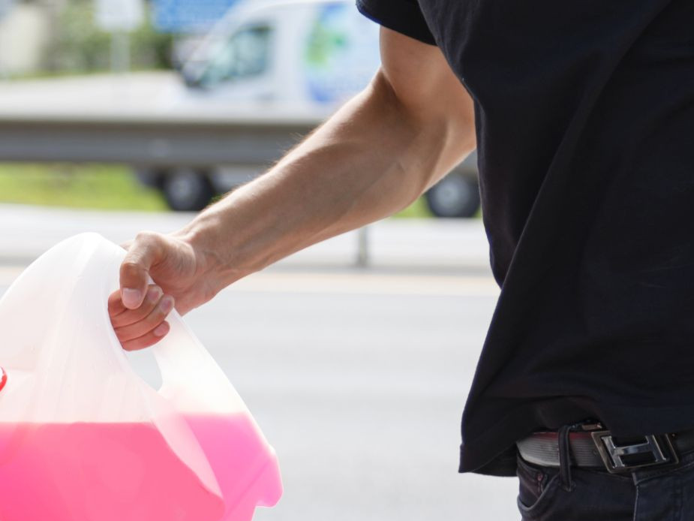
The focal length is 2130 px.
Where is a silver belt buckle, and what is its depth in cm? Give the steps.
Location: (632, 452)
Edges: (595, 446), (677, 456)
Apparent span = sqrt((677 - 595)^2 + (456 - 446)^2) = 83 px
Physical span ≈ 6.0 cm
Distance from the camera = focal length * physical span / apparent span = 2130 * 6.0 / 83 = 154.0 cm
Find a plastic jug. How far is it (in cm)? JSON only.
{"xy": [108, 453], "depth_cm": 164.7}
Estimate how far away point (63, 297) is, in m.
1.69
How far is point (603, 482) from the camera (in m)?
1.58
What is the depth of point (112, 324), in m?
1.70
